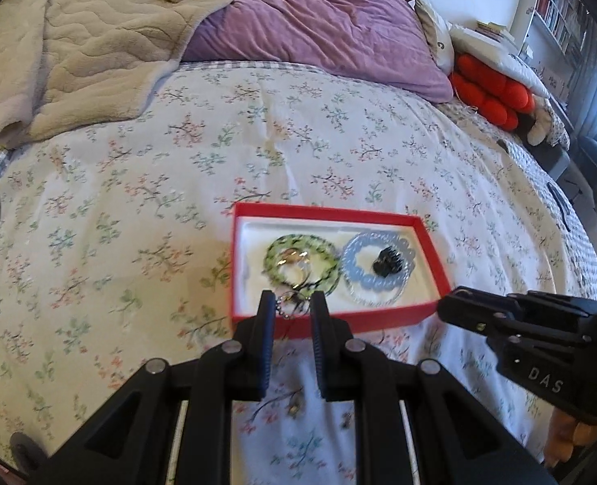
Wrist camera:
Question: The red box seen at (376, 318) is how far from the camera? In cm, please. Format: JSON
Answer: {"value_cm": 17.4}

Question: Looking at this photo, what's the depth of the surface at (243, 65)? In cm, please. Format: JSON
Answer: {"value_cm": 39.1}

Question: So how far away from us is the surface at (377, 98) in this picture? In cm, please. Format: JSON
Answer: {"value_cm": 42.2}

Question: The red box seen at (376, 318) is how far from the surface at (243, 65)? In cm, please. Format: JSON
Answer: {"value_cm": 48.5}

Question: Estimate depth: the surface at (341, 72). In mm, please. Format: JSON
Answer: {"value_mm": 514}

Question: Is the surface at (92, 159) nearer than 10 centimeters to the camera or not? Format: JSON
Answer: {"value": false}

